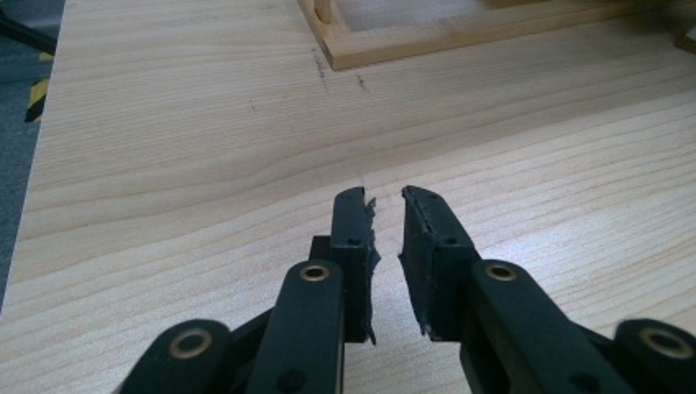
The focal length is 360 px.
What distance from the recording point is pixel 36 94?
110.8 cm

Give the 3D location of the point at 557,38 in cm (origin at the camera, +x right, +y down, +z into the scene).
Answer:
(14.3, -10.9, 24.2)

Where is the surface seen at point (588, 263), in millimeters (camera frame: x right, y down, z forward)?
(102, 28, 150)

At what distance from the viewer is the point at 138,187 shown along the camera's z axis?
0.164 metres

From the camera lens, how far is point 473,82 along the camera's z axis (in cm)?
21.2

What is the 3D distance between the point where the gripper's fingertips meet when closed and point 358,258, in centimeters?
3.7

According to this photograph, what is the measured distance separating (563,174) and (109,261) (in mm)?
211

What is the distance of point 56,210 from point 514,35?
0.280 m

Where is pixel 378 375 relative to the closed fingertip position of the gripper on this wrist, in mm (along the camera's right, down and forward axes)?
(1, 55, 11)

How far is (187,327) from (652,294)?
17.3 cm

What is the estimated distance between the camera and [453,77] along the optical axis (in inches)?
8.43

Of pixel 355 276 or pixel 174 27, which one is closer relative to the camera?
pixel 355 276

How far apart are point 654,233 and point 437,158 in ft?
0.334

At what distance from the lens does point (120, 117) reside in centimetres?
18.8

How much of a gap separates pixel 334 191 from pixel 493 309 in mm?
111

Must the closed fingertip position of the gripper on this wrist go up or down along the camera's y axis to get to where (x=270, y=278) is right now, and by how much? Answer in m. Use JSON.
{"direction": "down", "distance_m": 0.025}

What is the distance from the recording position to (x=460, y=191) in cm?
16.9

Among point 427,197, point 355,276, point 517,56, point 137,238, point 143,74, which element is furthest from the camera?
point 517,56

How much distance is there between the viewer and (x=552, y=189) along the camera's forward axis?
6.74 inches

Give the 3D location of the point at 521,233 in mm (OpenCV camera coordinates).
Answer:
(76, 16, 157)

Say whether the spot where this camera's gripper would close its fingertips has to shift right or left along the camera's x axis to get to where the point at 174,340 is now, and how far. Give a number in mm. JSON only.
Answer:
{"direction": "left", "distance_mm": 38}

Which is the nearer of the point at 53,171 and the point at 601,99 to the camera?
the point at 53,171

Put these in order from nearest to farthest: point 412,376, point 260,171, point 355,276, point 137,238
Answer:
1. point 355,276
2. point 412,376
3. point 137,238
4. point 260,171

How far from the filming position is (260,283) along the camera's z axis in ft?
0.462

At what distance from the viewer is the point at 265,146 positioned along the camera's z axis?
0.590 feet

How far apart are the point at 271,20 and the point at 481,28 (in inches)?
5.49

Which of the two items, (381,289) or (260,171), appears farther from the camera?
(260,171)
